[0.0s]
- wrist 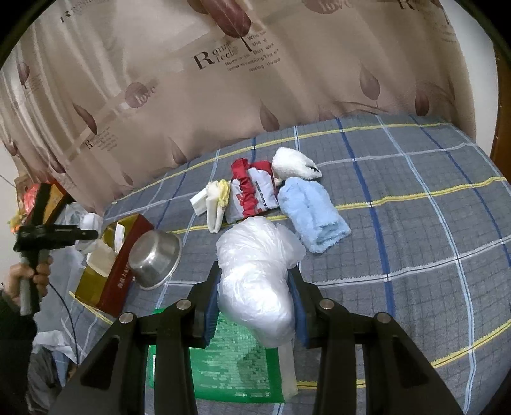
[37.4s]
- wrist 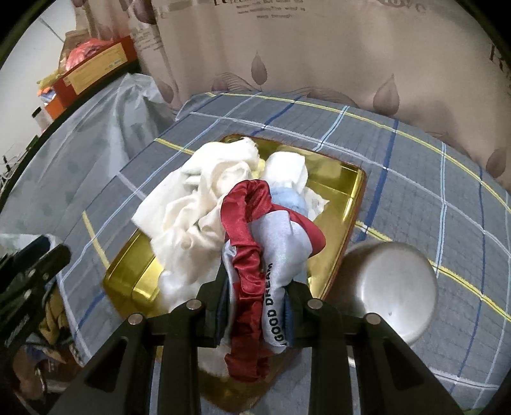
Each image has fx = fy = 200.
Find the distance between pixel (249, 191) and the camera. 11.2 centimeters
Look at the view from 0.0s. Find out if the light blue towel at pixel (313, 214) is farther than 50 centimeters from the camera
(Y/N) N
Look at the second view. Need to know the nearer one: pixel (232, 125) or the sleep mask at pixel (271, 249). The sleep mask at pixel (271, 249)
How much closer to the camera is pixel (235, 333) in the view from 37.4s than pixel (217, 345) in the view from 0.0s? 4.3 centimeters
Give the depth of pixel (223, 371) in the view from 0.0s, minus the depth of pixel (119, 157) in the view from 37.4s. -47.9 centimeters
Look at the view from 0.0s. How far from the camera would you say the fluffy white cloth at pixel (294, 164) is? 29.2 centimeters
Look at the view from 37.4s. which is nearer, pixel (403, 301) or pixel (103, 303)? Pixel (403, 301)
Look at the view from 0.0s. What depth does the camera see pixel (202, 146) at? 50.8 centimeters
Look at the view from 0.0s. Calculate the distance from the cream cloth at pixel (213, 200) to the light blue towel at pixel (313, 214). 15.0 centimeters
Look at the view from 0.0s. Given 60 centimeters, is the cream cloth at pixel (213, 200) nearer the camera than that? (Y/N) Y
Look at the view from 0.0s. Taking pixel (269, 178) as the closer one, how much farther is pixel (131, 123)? 13.4 centimeters
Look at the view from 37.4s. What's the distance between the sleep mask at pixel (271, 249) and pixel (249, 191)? 3.6 centimeters
